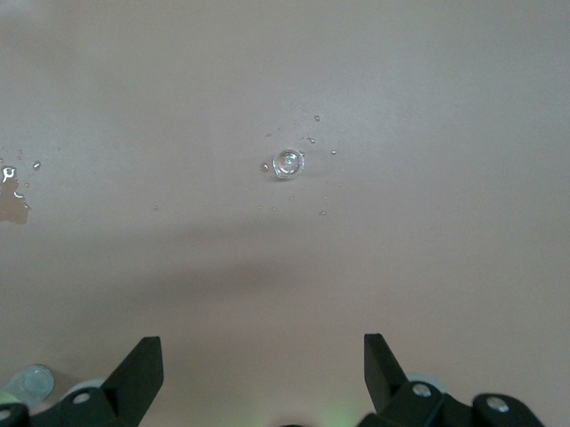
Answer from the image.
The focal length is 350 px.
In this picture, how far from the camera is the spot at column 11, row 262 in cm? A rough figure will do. 67
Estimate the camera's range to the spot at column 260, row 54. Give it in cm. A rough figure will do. 60
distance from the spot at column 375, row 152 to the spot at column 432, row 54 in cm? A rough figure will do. 19
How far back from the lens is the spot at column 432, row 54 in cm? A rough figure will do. 59
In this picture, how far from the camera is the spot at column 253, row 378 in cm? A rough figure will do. 69
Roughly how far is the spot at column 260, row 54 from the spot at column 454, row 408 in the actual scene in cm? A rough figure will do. 61
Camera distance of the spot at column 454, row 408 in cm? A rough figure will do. 10
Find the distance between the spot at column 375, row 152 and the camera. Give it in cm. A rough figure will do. 62
